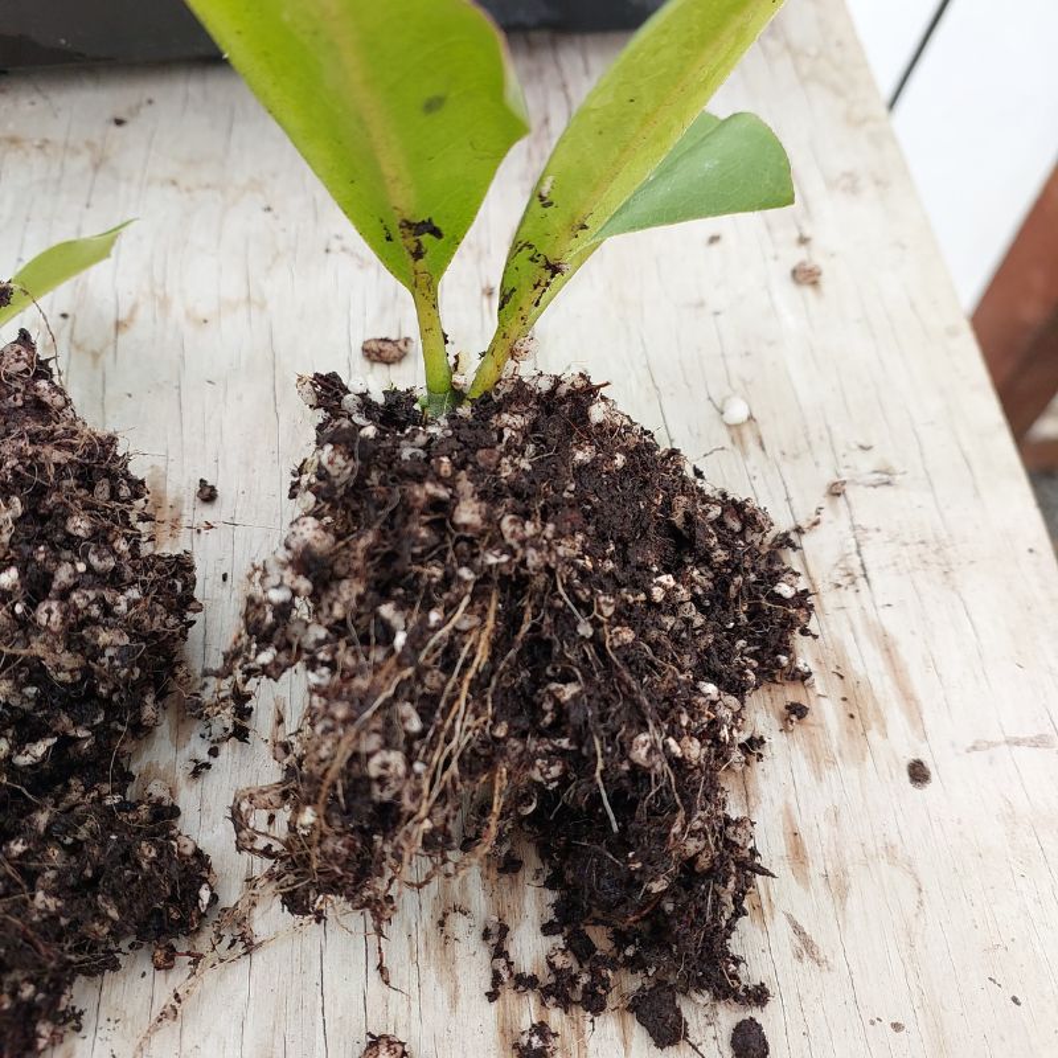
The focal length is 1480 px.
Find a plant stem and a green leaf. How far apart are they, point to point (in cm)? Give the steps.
Plant stem: at (433, 345), depth ≈ 20.1 cm
Green leaf: at (709, 177), depth ≈ 20.4 cm
Difference in the image plane ≈ 4.5 cm
Depth difference = 20.4 − 20.1 = 0.3 cm
Total distance = √(difference in the image plane² + depth difference²) = √(4.5² + 0.3²) = 4.5 cm
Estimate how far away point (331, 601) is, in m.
0.188
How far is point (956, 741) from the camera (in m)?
0.225
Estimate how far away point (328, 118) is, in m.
0.175
